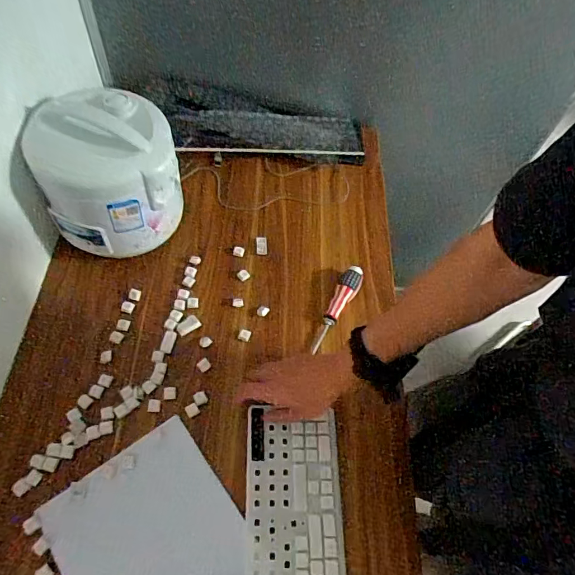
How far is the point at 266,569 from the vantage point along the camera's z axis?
54.8cm

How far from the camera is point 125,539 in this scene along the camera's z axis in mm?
552

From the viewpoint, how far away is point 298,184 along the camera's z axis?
3.106 feet

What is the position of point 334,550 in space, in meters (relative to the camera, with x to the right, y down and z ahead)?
(0.060, 0.337, 0.563)

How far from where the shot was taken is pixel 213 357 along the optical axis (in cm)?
68.9

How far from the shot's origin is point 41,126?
0.646 m

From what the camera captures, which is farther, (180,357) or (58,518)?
(180,357)

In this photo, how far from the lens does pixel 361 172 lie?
0.937 metres

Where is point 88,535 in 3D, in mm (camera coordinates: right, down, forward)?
(-250, 311, 551)

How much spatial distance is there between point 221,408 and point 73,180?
38.5 cm

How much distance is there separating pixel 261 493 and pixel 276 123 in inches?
28.16

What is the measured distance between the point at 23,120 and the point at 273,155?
1.441 feet

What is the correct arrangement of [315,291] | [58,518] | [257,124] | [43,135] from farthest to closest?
[257,124] → [315,291] → [43,135] → [58,518]

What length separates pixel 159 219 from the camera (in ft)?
2.345

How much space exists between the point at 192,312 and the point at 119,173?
9.58 inches

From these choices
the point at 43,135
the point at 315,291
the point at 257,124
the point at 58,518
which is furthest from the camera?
the point at 257,124

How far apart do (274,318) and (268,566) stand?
1.143 ft

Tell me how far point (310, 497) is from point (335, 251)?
50.3cm

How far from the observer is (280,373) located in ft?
2.140

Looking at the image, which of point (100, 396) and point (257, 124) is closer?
point (100, 396)

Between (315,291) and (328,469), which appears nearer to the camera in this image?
(328,469)

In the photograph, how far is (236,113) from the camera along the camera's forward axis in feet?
3.122

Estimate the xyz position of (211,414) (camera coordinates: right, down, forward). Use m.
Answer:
(-0.111, 0.185, 0.641)
